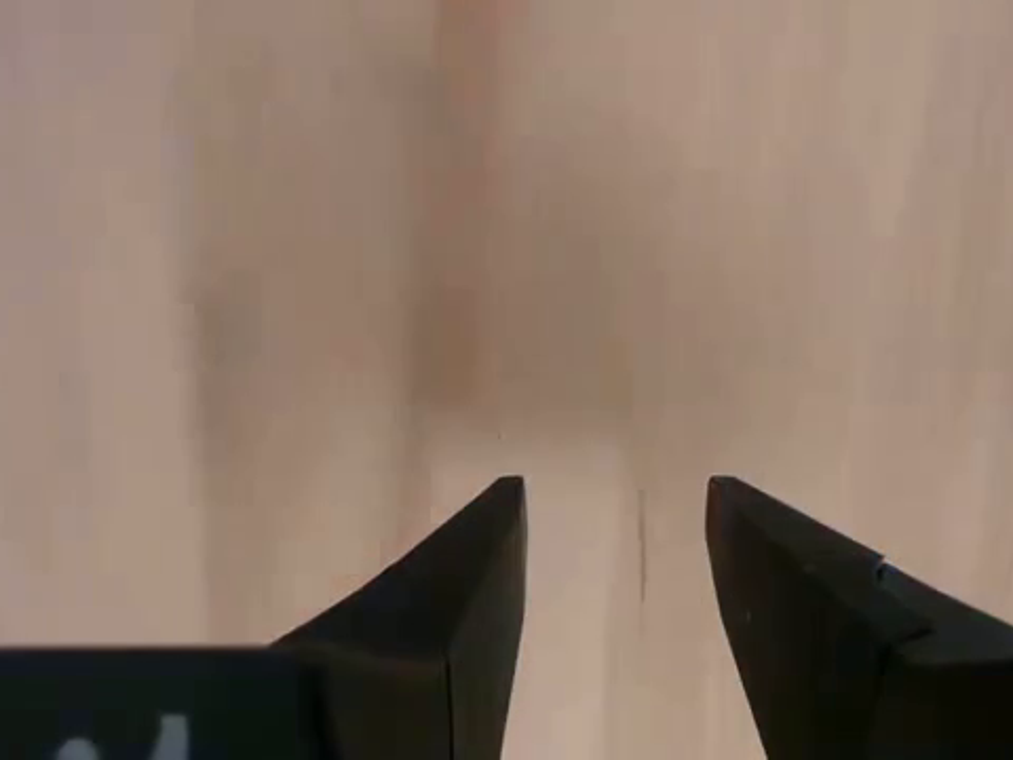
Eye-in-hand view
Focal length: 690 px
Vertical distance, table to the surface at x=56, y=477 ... 0.0 centimetres
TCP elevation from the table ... 3.3 centimetres
